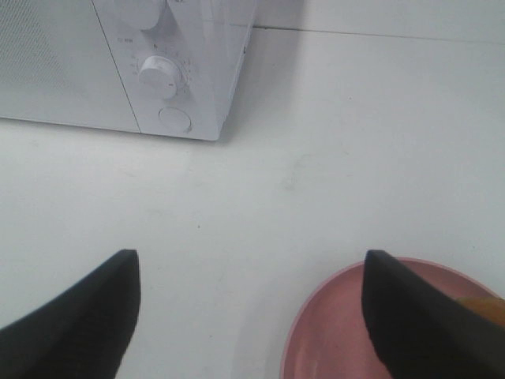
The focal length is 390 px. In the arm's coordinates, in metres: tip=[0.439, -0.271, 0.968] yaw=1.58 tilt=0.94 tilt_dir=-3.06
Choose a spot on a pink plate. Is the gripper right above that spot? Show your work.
Pink plate: at (328, 345)
Spot straight below the gripper: (270, 368)
Offset right in the picture ≈ 0.045 m
Offset up in the picture ≈ 0.016 m
Picture right, in the arm's axes = (cos(yaw), sin(yaw)) = (cos(1.58), sin(1.58)) = (-0.009, 1.000)
Picture up, in the arm's axes = (-sin(yaw), cos(yaw)) = (-1.000, -0.009)
Move = offset right * picture right + offset up * picture up = 0.045 * (-0.009, 1.000) + 0.016 * (-1.000, -0.009) = (-0.016, 0.045) m
Goal = tip + move = (0.439, -0.271) + (-0.016, 0.045) = (0.423, -0.226) m
Length of the move = sqrt((-0.016)^2 + 0.045^2) = 0.048 m
Lined up (within 0.02 m)? 0.048 >= 0.02, so no
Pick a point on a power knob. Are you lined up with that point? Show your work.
Power knob: at (160, 75)
Spot straight below the gripper: (270, 368)
Offset right in the picture ≈ -0.091 m
Offset up in the picture ≈ 0.228 m
Picture right, in the arm's axes = (cos(yaw), sin(yaw)) = (cos(1.58), sin(1.58)) = (-0.009, 1.000)
Picture up, in the arm's axes = (-sin(yaw), cos(yaw)) = (-1.000, -0.009)
Move = offset right * picture right + offset up * picture up = -0.091 * (-0.009, 1.000) + 0.228 * (-1.000, -0.009) = (-0.227, -0.093) m
Goal = tip + move = (0.439, -0.271) + (-0.227, -0.093) = (0.212, -0.364) m
Length of the move = sqrt((-0.227)^2 + (-0.093)^2) = 0.245 m
Lined up (within 0.02 m)? 0.245 >= 0.02, so no
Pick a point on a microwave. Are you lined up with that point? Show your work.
Microwave: at (137, 66)
Spot straight below the gripper: (270, 368)
Offset right in the picture ≈ -0.116 m
Offset up in the picture ≈ 0.246 m
Picture right, in the arm's axes = (cos(yaw), sin(yaw)) = (cos(1.58), sin(1.58)) = (-0.009, 1.000)
Picture up, in the arm's axes = (-sin(yaw), cos(yaw)) = (-1.000, -0.009)
Move = offset right * picture right + offset up * picture up = -0.116 * (-0.009, 1.000) + 0.246 * (-1.000, -0.009) = (-0.245, -0.118) m
Goal = tip + move = (0.439, -0.271) + (-0.245, -0.118) = (0.194, -0.389) m
Length of the move = sqrt((-0.245)^2 + (-0.118)^2) = 0.272 m
Lined up (within 0.02 m)? 0.272 >= 0.02, so no
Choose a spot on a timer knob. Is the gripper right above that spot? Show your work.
Timer knob: at (140, 15)
Spot straight below the gripper: (270, 368)
Offset right in the picture ≈ -0.092 m
Offset up in the picture ≈ 0.235 m
Picture right, in the arm's axes = (cos(yaw), sin(yaw)) = (cos(1.58), sin(1.58)) = (-0.009, 1.000)
Picture up, in the arm's axes = (-sin(yaw), cos(yaw)) = (-1.000, -0.009)
Move = offset right * picture right + offset up * picture up = -0.092 * (-0.009, 1.000) + 0.235 * (-1.000, -0.009) = (-0.234, -0.094) m
Goal = tip + move = (0.439, -0.271) + (-0.234, -0.094) = (0.205, -0.365) m
Length of the move = sqrt((-0.234)^2 + (-0.094)^2) = 0.252 m
Lined up (within 0.02 m)? 0.252 >= 0.02, so no
